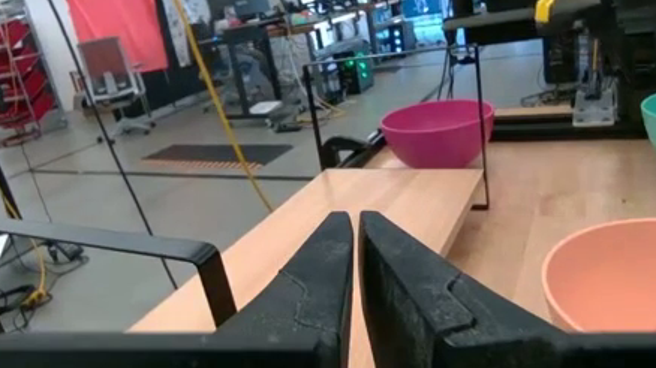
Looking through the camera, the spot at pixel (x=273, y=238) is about 47.1 centimetres away.
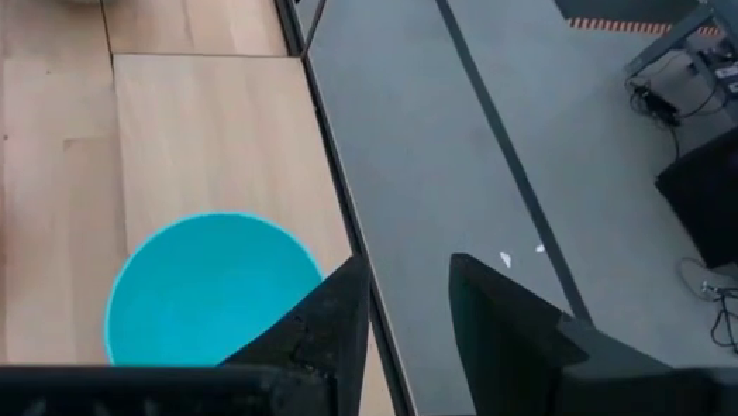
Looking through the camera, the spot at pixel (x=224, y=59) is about 49.1 centimetres away.
